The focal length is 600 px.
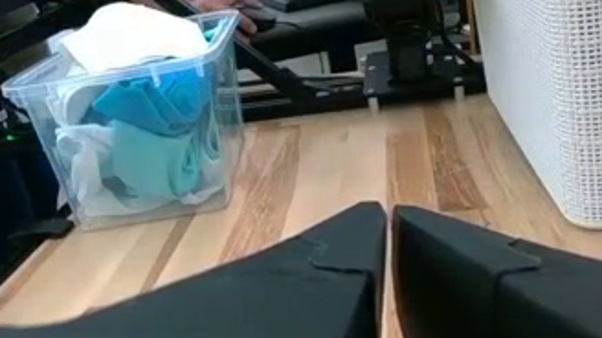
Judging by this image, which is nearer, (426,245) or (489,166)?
(426,245)

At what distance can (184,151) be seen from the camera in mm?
548

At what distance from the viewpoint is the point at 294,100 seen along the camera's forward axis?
0.778 metres

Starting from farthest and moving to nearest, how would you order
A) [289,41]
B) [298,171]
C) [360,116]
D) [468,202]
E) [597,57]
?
1. [289,41]
2. [360,116]
3. [298,171]
4. [468,202]
5. [597,57]

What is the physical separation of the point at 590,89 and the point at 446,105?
338mm

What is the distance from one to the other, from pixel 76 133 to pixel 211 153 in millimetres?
118

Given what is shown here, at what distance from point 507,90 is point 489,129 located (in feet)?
0.277

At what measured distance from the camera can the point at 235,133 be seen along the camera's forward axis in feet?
2.178

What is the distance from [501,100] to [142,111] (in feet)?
1.132

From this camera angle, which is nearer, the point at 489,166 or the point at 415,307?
the point at 415,307

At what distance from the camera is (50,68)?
55.8 centimetres

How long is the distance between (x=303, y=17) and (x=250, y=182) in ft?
1.818

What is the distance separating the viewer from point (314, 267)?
6.8 centimetres

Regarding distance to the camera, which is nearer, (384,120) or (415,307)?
(415,307)

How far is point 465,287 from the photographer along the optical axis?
0.073 meters

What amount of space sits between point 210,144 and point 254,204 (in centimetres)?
6.9

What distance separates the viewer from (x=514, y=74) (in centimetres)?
49.9

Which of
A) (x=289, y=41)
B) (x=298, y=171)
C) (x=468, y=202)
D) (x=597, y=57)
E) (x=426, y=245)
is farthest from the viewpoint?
(x=289, y=41)

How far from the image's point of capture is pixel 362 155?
2.038 ft

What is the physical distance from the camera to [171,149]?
54.5cm

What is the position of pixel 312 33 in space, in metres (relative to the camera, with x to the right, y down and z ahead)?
(0.022, -0.237, 1.037)

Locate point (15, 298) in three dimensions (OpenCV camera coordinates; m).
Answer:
(-0.223, 0.100, 0.486)

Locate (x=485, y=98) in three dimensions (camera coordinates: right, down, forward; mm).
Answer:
(225, -86, 713)
